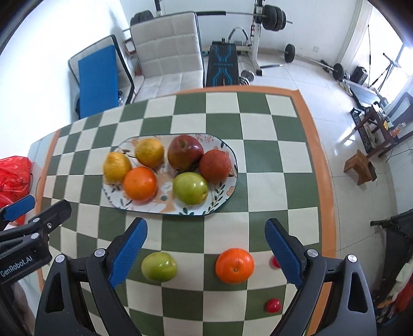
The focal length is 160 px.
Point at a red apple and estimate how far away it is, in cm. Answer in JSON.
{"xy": [184, 151], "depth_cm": 25.5}
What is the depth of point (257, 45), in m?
1.267
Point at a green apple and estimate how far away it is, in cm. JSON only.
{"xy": [190, 188], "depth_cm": 24.0}
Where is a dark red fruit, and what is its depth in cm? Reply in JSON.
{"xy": [215, 162], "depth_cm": 25.0}
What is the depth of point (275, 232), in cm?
9.2
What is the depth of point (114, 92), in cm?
72.5
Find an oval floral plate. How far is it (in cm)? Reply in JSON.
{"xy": [144, 207], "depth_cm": 27.2}
